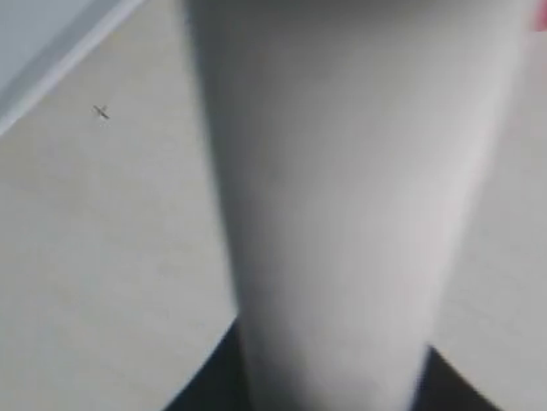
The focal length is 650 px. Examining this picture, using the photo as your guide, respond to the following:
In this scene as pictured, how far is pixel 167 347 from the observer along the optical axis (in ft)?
1.09

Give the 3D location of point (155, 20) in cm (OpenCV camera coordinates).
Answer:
(-5.8, -9.1, 31.8)

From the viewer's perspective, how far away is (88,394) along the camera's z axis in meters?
0.35

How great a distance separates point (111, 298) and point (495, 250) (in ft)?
0.62

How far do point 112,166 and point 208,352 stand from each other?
10.4 cm

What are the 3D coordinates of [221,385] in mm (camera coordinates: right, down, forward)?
(-7, 23, 86)

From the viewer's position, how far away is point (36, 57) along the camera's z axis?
1.099 ft

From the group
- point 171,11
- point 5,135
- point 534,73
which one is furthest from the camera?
point 5,135

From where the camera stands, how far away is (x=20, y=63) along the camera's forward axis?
33.8 cm

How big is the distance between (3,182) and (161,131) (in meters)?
0.09

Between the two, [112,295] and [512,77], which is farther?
[112,295]

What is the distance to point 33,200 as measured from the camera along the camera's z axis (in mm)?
348

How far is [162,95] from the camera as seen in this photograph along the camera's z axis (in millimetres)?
322

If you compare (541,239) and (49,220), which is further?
(49,220)

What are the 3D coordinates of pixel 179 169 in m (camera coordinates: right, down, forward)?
(-0.046, -0.018, 0.322)

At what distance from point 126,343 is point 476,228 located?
183 mm

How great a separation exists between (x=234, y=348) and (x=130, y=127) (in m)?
0.25

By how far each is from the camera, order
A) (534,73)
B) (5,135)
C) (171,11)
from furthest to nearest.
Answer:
1. (5,135)
2. (171,11)
3. (534,73)

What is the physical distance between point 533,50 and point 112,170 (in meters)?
0.21

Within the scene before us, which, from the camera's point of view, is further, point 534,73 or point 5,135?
point 5,135

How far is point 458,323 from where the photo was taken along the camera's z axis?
0.945 ft

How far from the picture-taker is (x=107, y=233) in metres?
0.34

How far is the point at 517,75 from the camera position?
270 millimetres
